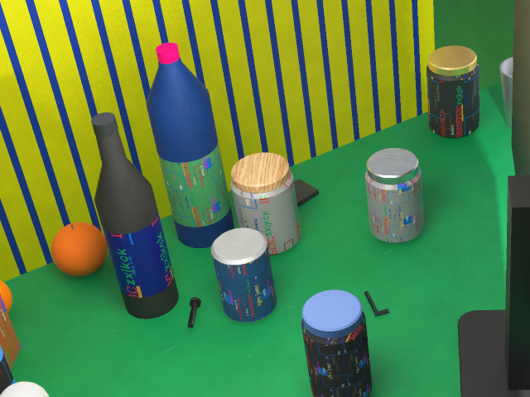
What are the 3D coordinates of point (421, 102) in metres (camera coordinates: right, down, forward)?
(0.336, -0.207, 2.122)

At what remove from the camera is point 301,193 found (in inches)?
59.90

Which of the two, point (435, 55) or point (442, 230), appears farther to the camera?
point (435, 55)

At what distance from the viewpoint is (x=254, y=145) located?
77.75 inches

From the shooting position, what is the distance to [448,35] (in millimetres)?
3152

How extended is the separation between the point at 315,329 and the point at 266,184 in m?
0.302

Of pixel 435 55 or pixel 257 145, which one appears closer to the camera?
pixel 435 55

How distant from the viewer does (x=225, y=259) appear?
1.259 metres

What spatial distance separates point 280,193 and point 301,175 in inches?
8.57

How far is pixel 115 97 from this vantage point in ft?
5.835

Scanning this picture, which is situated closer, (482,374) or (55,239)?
(482,374)

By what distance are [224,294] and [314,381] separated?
0.196 meters

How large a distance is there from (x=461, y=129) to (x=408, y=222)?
10.79 inches

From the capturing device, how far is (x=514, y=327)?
1094 mm

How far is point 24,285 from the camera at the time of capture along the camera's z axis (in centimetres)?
144.5

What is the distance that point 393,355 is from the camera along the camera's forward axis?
4.059 feet

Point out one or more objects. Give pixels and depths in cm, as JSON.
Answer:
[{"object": "bolt", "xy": [194, 306], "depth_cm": 134.3}, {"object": "jar", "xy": [453, 92], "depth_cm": 154.5}]

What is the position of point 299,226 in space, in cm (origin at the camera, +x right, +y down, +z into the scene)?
(5.0, 4.0, 143.4)
